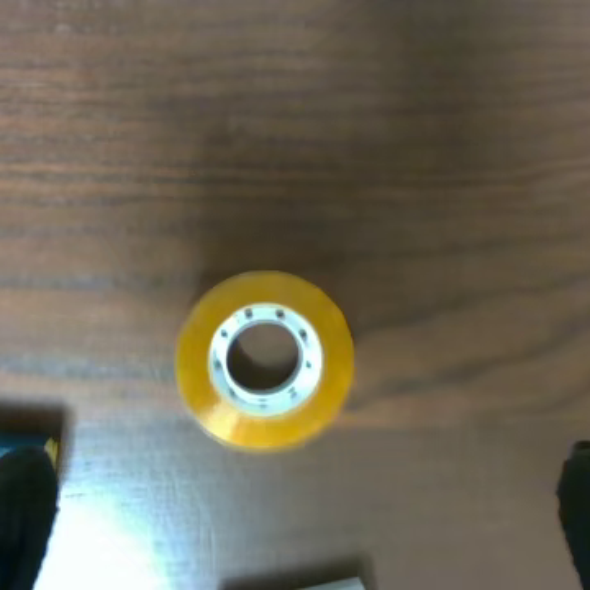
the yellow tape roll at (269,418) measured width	54 millimetres
